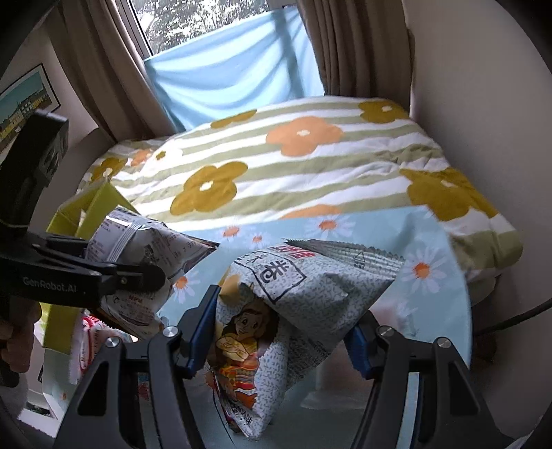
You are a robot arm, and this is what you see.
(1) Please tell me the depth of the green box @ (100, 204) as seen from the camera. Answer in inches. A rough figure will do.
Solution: The camera is 8 in from the green box @ (100, 204).
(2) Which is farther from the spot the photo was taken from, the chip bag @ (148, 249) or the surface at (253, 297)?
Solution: I think the chip bag @ (148, 249).
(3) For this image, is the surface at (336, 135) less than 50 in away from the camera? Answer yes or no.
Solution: Yes.
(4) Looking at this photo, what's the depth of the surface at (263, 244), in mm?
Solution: Estimated at 261 mm.
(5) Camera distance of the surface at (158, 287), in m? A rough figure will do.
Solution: It's about 0.14 m away.
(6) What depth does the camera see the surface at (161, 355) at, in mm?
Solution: It's about 61 mm away.
